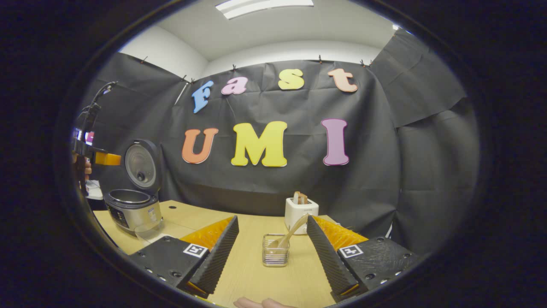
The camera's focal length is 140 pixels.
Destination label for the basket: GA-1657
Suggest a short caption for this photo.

Gripper facing a tabletop workspace

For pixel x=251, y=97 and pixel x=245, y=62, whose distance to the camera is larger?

Pixel x=245, y=62.

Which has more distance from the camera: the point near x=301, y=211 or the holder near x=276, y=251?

The point near x=301, y=211.

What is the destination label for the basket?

The basket's destination label is GA-1657.

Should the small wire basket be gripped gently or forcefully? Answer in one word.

Gently

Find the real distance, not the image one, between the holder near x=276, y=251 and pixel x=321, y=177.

0.53 metres.

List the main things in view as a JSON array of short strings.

["gripper jaws", "table", "black backdrop", "colourful letters", "open rice cooker", "white container", "small wire basket", "ceiling light"]

